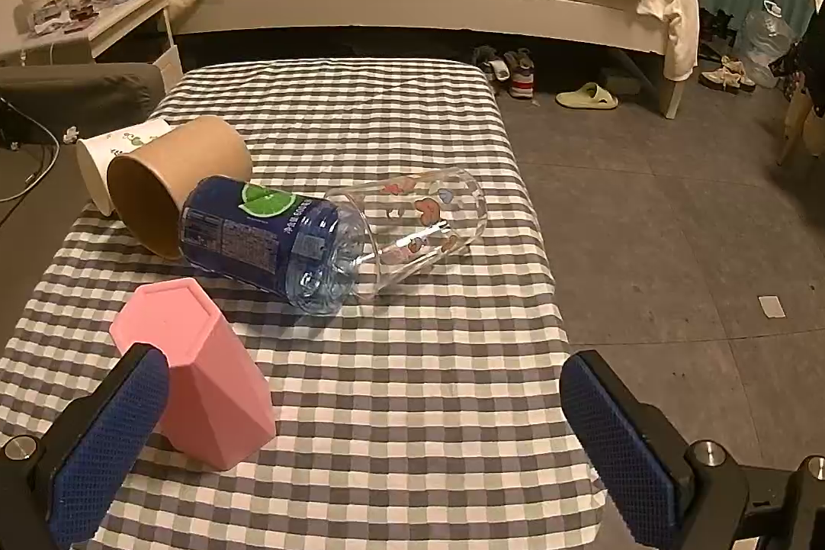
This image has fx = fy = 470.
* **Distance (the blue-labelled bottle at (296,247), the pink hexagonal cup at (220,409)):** 102 mm.
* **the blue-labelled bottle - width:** 61 mm.
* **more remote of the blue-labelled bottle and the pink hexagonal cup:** The blue-labelled bottle.
